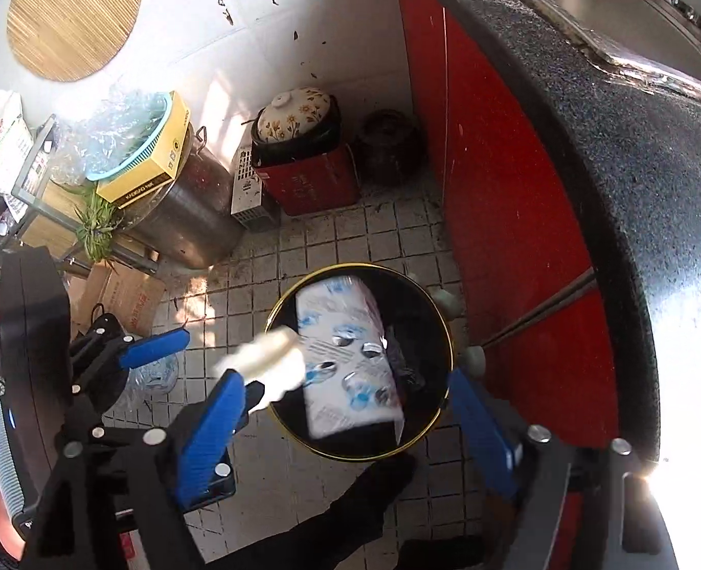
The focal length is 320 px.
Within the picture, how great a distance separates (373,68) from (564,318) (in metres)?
0.884

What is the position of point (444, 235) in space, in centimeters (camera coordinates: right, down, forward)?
(28.7, -15.2, 92.6)

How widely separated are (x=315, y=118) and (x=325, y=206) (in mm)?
328

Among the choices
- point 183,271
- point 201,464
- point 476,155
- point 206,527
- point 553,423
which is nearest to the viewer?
point 201,464

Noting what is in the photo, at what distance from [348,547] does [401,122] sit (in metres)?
1.126

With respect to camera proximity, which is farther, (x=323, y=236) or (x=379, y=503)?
(x=323, y=236)

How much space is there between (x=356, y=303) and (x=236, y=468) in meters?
0.826

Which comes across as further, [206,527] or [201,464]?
[206,527]

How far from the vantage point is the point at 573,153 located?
109 mm

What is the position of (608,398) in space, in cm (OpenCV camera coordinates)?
(17.2, 7.4, 14.5)

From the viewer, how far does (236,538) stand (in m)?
0.755

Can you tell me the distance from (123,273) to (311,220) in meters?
0.724

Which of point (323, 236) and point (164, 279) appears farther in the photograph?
point (164, 279)

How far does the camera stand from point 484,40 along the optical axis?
0.499ft

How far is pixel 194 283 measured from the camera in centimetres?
109.1

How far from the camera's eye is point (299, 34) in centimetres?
64.2

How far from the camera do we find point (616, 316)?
0.319 feet

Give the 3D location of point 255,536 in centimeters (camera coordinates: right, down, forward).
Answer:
(-31.4, 82.8, 75.0)

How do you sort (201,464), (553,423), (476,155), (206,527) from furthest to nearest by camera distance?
(206,527)
(476,155)
(553,423)
(201,464)

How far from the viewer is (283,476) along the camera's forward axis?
80.8cm

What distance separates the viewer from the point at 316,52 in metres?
0.708

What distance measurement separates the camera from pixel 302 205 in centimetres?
100.5

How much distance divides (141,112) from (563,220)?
0.831m
